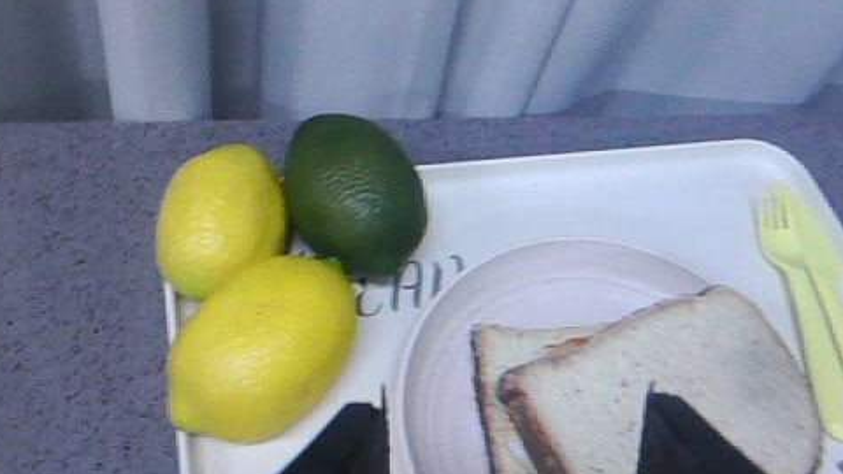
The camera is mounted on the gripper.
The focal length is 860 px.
Turn this picture through a half turn: is the tray located at (x=675, y=202) then on the left or right of it? left
Going by the picture, should the lemon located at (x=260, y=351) be shifted left or right to make it less off-centre? right
With the least rotation, the arm should get the tray located at (x=675, y=202) off the edge of the image. Should the camera yaw left or right? left
